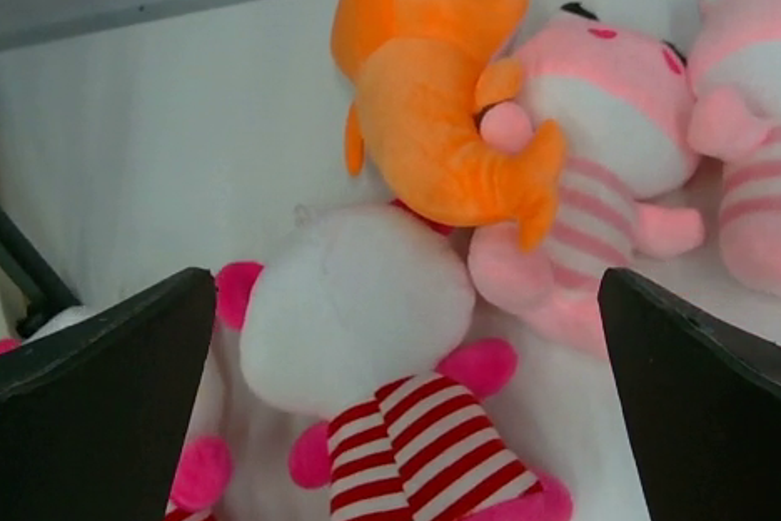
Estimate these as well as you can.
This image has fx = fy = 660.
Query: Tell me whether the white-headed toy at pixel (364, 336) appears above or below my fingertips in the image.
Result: below
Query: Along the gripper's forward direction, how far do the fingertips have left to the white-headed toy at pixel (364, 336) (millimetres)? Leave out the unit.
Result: 66
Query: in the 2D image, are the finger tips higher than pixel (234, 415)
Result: yes
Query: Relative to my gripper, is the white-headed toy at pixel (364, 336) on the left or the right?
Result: left
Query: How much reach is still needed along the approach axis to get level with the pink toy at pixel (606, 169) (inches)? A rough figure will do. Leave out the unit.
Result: 5
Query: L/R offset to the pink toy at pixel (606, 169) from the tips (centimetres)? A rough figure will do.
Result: right: 10
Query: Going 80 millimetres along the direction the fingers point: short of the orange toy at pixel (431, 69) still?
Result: yes
